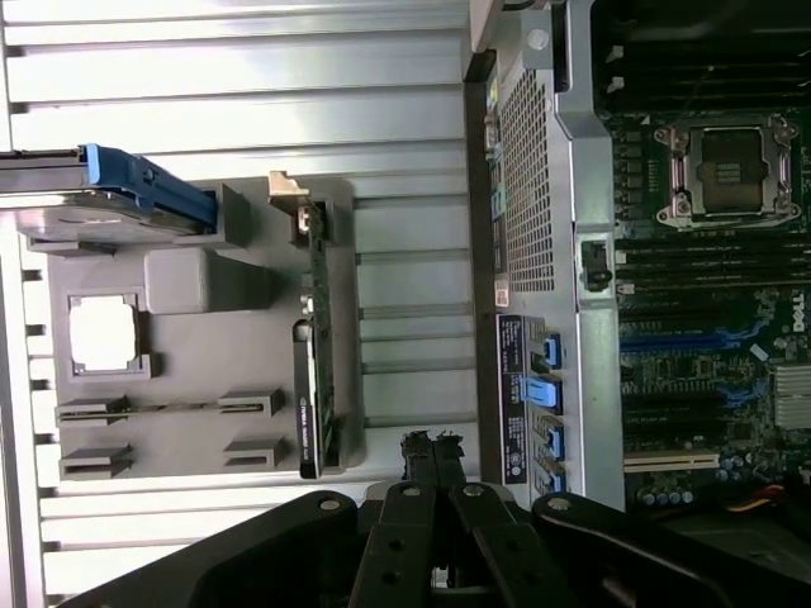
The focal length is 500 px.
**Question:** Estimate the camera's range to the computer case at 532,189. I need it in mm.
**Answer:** 247mm

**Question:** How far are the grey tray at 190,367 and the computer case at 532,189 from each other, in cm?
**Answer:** 26.2cm

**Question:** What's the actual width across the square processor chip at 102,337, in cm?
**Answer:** 4.7cm

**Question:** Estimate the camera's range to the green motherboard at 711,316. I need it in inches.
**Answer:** 13.6in

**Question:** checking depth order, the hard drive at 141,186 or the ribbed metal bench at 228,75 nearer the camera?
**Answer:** the hard drive

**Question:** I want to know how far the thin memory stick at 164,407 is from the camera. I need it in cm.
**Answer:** 34.6cm

